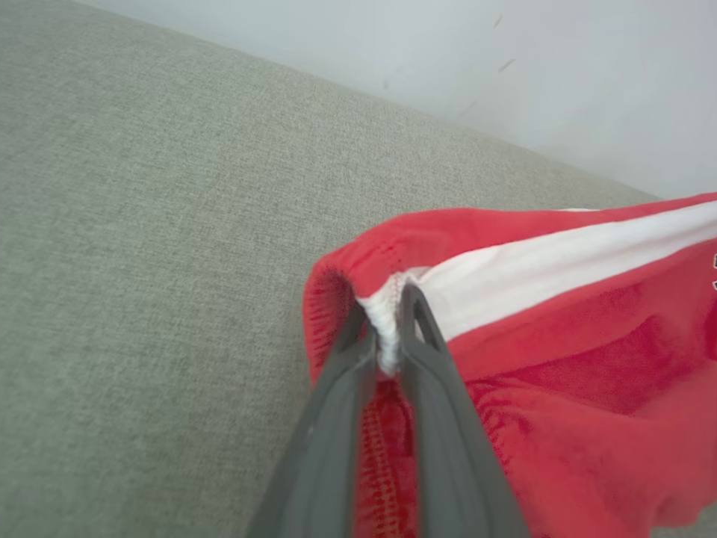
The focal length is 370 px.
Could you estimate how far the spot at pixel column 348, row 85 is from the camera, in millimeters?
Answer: Around 401 millimeters
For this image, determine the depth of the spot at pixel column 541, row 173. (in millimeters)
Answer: Around 249 millimeters
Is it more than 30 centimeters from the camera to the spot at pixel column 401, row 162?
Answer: No
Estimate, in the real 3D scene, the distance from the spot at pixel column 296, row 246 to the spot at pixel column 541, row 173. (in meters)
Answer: Around 0.193 meters
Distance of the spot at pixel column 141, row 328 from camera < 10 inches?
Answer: Yes
